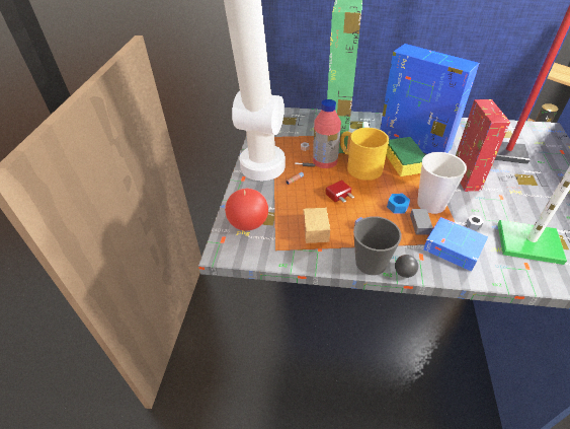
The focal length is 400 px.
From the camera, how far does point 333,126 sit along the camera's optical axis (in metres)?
0.83

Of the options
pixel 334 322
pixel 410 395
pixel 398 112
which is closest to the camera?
pixel 398 112

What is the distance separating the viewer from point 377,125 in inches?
40.83

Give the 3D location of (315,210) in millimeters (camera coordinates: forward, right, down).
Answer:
(759, 58, -8)

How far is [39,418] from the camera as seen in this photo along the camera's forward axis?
1.26m

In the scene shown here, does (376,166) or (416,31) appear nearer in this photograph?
(376,166)

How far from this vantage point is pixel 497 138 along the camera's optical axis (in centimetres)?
74.9

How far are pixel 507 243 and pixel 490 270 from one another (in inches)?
2.63

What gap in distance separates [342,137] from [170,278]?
78.7cm

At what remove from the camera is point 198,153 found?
226.5cm

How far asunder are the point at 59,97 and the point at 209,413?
1.87 meters

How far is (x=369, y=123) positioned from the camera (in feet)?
3.43

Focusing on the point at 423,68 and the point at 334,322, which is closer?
the point at 423,68

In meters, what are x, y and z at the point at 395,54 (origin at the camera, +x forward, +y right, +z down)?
(0.852, 0.237, -0.344)

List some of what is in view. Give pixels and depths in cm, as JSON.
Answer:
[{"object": "bottle", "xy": [326, 136], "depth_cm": 84.8}, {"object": "block", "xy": [421, 221], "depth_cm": 75.2}, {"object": "plug", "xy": [339, 192], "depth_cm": 81.5}, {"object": "box", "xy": [456, 243], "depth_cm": 69.6}]

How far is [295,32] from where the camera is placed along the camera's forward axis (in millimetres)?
1165

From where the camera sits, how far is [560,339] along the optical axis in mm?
943

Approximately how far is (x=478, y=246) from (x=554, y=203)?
0.14 metres
